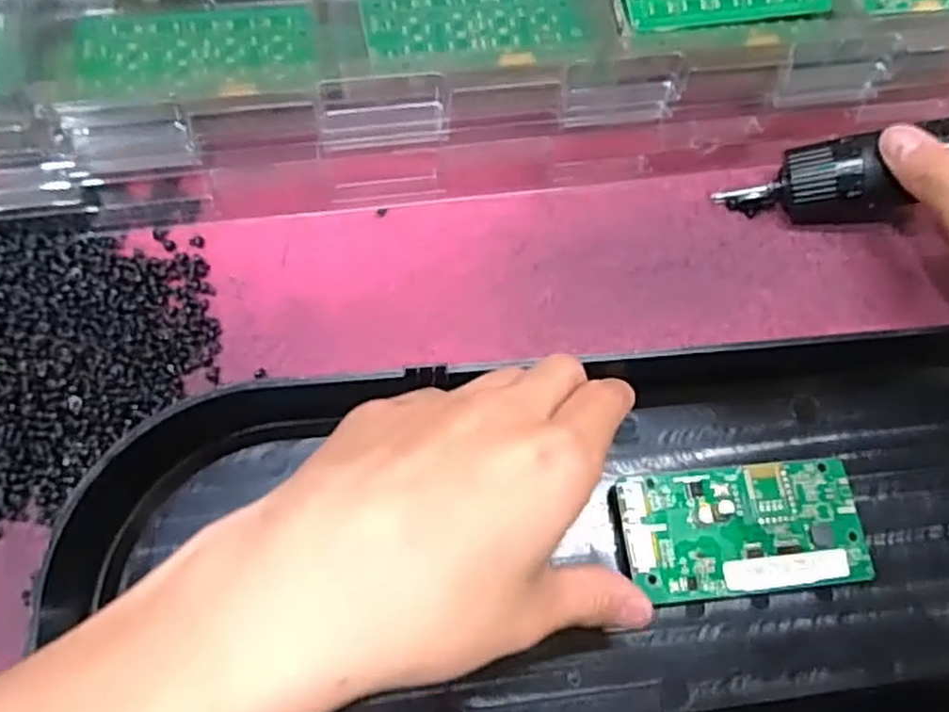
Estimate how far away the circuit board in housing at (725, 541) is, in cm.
29.1
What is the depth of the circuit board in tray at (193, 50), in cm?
30.9
